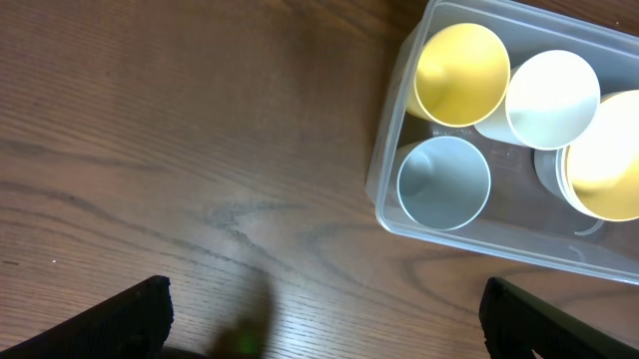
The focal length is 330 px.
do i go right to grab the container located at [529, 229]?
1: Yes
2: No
1
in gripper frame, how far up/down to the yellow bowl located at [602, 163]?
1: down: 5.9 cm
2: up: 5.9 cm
1
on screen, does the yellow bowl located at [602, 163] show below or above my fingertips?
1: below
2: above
2
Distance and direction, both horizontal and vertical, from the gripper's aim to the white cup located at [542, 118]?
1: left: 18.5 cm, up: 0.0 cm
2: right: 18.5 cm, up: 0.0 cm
2
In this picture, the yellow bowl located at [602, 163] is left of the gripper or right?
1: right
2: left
1
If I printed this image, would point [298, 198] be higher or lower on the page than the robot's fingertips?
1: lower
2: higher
2
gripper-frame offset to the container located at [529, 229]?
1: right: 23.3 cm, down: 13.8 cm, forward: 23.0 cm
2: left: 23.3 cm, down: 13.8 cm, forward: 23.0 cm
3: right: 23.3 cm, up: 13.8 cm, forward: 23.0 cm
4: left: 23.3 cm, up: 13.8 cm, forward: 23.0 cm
1
